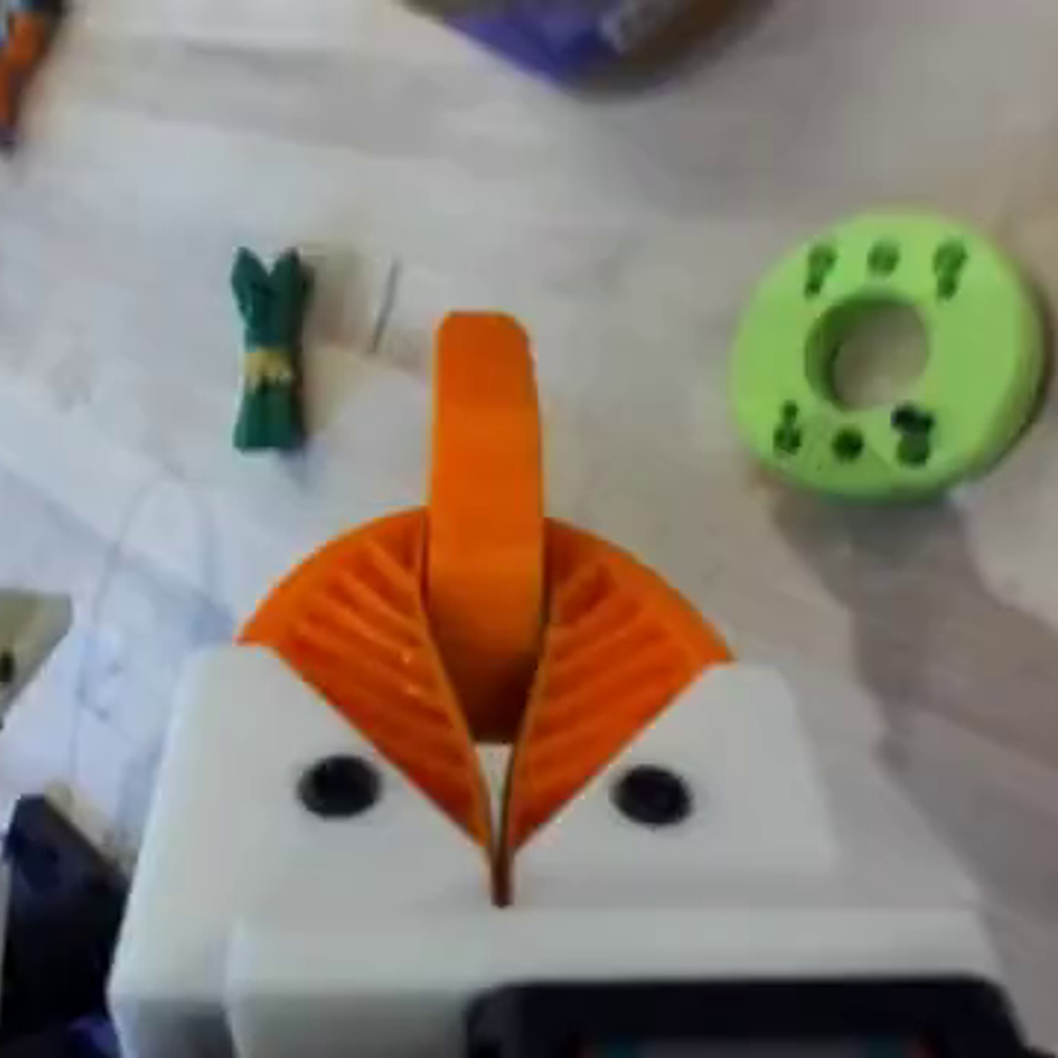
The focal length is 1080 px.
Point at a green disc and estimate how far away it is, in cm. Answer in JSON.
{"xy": [894, 451], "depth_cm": 30.8}
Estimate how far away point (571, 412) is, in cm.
40.6
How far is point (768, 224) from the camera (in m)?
0.37
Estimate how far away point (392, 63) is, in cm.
49.8
